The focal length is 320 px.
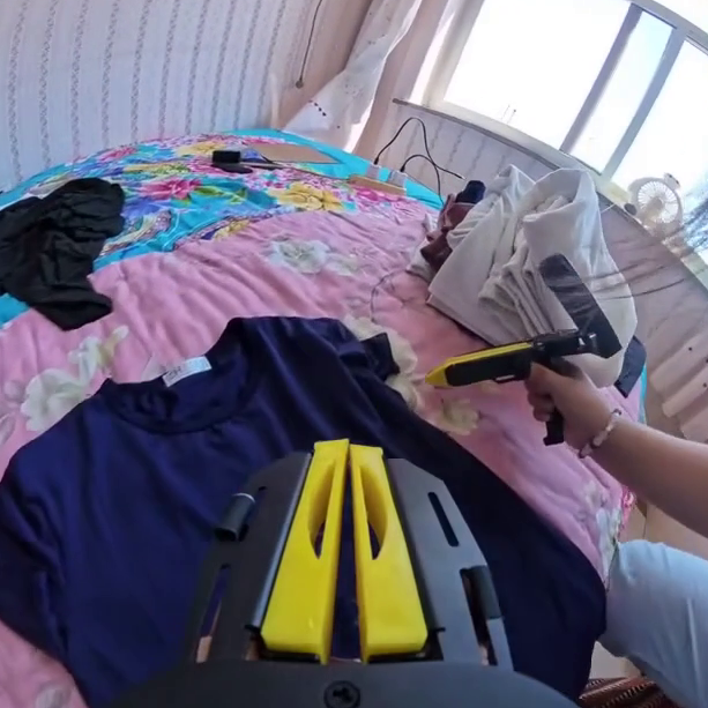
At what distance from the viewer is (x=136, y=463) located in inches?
10.39

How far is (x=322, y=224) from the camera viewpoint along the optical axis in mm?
748

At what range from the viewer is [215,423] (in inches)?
12.76

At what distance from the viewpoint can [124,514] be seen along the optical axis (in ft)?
0.741

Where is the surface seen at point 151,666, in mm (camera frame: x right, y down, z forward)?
(-163, 225, 139)

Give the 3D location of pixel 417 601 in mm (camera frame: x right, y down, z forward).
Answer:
(14, 52, 55)

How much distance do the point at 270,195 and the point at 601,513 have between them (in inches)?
39.88

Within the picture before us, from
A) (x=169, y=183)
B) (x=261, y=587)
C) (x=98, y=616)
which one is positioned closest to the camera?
(x=261, y=587)

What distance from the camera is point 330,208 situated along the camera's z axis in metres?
0.861

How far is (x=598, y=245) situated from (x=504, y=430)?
1.352 feet

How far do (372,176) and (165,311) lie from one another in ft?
3.268

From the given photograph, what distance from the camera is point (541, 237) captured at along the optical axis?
0.409 metres

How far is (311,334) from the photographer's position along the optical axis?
0.426 m

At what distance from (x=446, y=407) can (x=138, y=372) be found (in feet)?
1.296

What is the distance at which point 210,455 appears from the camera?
29.6 cm

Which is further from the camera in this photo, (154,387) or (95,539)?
(154,387)

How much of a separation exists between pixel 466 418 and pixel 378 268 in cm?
34.8

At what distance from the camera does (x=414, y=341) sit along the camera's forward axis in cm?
51.1

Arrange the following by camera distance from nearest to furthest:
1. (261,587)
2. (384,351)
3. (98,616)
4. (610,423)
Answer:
(261,587) < (98,616) < (610,423) < (384,351)

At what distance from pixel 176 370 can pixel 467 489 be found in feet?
1.195

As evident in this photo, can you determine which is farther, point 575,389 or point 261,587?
point 575,389

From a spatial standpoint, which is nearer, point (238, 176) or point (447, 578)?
point (447, 578)

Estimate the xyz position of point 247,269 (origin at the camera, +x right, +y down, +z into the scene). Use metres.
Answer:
(-0.173, -0.145, 0.528)
